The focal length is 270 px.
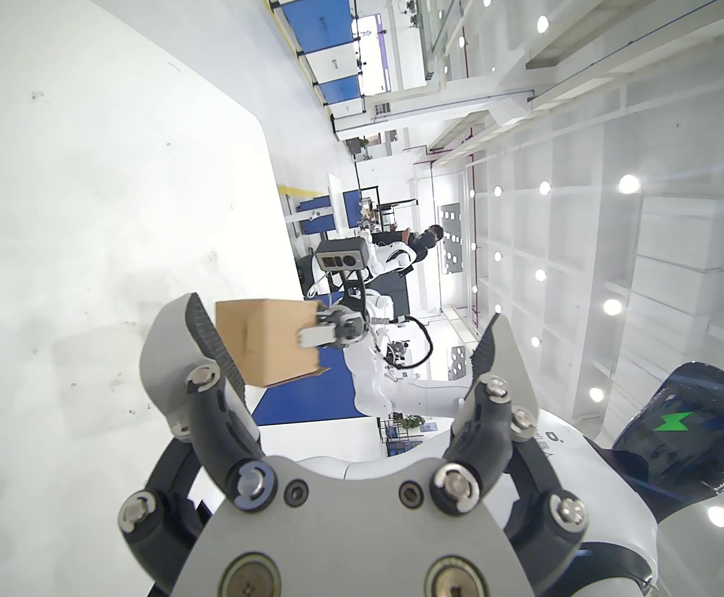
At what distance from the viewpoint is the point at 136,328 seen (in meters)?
0.285

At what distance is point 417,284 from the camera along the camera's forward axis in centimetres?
726.3

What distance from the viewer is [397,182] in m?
7.009

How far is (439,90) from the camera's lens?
519.4 centimetres

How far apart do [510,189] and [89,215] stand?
6933 millimetres

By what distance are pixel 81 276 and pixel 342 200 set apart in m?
2.839

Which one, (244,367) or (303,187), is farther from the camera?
(303,187)

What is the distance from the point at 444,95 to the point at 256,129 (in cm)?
618.5

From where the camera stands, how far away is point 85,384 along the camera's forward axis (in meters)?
0.224

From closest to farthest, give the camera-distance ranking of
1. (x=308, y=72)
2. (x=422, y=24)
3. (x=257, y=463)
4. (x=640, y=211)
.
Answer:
(x=257, y=463) < (x=640, y=211) < (x=308, y=72) < (x=422, y=24)

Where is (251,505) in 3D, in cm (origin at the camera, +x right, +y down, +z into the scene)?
(-2.1, 4.2, 5.5)

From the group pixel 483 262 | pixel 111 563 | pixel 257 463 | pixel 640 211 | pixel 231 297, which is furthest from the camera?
pixel 483 262

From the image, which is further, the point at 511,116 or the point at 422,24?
the point at 422,24

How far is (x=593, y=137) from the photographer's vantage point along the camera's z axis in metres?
3.612

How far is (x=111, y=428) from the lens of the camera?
24.0cm

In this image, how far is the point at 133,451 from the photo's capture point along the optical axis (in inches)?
10.15

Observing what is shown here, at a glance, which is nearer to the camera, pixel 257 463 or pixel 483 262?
pixel 257 463

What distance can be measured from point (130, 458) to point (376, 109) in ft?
23.269

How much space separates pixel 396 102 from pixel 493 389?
23.154ft

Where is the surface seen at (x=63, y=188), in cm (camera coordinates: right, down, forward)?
(-26.1, -10.6, 22.3)

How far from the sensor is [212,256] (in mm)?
440

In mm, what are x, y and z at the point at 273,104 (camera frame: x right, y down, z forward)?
(-882, -2253, 2940)

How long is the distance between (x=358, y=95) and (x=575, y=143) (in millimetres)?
4096
